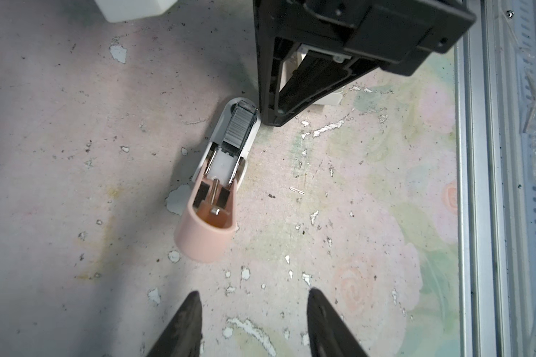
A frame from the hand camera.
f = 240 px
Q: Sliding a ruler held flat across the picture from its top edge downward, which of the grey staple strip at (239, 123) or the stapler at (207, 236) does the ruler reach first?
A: the grey staple strip
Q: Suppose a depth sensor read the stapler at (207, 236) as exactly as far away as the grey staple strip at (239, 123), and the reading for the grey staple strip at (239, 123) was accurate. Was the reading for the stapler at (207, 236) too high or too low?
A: too high
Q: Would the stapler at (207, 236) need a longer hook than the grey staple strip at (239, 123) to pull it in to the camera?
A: no
